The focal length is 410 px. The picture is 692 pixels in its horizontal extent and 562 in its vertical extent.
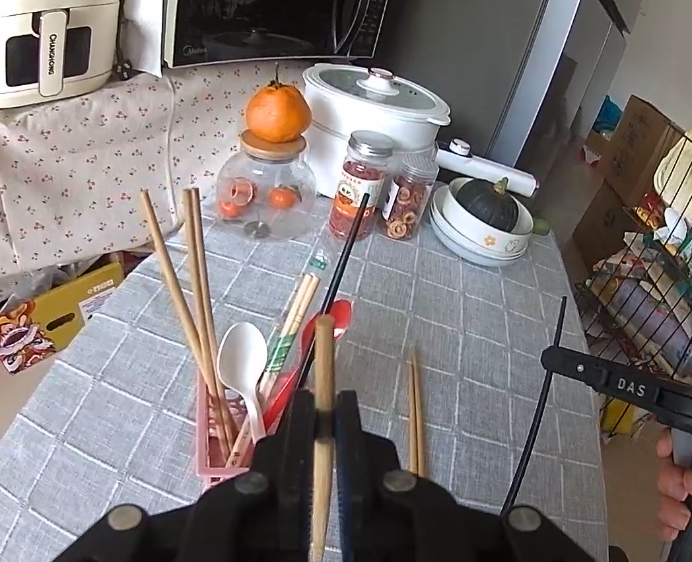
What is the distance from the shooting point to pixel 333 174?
1.912ft

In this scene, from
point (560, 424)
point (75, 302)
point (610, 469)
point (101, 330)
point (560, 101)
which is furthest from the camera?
point (560, 101)

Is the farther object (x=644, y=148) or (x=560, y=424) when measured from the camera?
(x=644, y=148)

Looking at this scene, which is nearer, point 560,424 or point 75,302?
point 560,424

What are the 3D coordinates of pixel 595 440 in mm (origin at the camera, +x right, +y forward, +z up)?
(314, 406, -191)

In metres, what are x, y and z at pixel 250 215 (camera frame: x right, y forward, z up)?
(-0.127, 0.531, 0.089)

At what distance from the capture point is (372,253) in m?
0.56

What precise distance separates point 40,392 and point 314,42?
27.45 inches

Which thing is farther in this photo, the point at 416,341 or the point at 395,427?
the point at 416,341

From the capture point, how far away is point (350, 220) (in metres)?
0.54

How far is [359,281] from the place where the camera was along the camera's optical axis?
51.1cm

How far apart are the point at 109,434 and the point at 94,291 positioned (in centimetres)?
38.5

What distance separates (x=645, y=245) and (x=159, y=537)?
2.761 feet

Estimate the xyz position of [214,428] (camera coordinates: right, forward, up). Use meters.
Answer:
(-0.091, 0.259, -0.103)

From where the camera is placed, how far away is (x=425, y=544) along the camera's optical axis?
6.0cm

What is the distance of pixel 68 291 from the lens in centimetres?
54.3

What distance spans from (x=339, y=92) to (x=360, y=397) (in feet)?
1.31

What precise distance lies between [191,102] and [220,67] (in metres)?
0.08

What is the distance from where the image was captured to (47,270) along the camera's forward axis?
0.52m

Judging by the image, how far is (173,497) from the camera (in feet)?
0.89

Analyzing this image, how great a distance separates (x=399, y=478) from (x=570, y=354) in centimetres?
22.9

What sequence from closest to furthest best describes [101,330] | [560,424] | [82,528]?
[82,528]
[101,330]
[560,424]

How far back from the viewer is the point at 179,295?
213 mm
